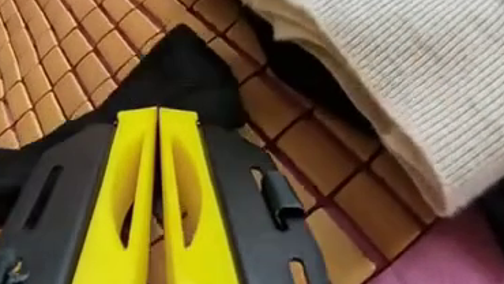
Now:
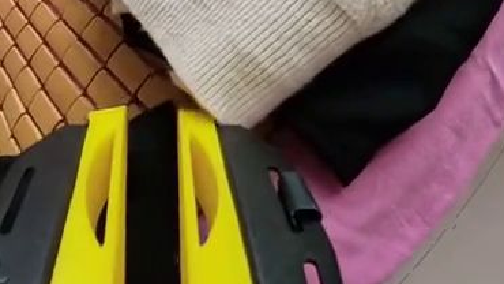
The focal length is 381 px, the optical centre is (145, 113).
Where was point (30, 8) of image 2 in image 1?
[119, 13]
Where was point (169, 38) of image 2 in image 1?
[388, 85]
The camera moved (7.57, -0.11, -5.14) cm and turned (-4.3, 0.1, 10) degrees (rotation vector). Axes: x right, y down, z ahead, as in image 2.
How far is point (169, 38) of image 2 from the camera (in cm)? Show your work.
Same point in image 1: (388, 85)
Lens distortion: too large to triangulate
Estimated depth ~ 17.4 cm
